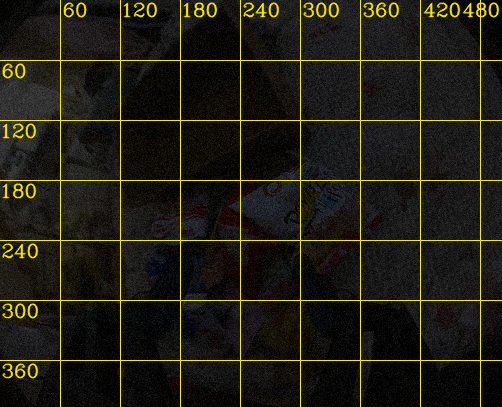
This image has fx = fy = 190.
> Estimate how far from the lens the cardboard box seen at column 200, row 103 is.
about 29.1 cm
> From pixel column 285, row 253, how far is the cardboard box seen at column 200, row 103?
about 27.7 cm
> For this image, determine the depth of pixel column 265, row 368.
about 16.1 cm
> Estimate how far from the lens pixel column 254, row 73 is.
about 23.3 cm
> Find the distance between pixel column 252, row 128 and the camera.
about 24.9 cm
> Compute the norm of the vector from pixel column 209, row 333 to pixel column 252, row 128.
about 26.6 cm
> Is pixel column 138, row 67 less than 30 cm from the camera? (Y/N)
N
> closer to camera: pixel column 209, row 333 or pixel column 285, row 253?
pixel column 285, row 253
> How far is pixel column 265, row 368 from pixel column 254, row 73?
about 38.5 cm
